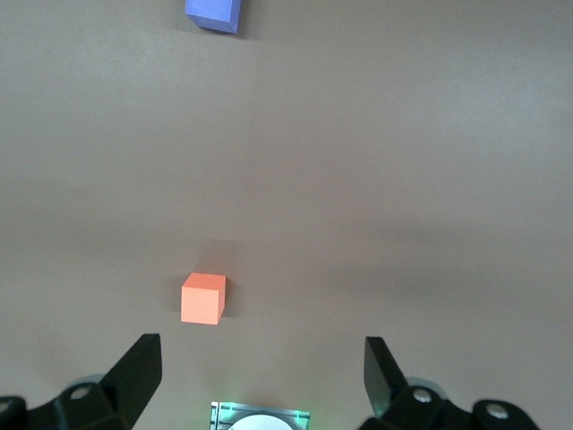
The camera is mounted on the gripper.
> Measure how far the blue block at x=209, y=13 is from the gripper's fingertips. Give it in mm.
443
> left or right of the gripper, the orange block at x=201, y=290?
left
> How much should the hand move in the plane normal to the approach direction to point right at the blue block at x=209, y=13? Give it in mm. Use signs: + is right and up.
[-89, 290]
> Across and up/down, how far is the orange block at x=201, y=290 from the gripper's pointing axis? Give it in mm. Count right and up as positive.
[-125, -105]
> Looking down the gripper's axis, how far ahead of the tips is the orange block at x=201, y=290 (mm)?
384
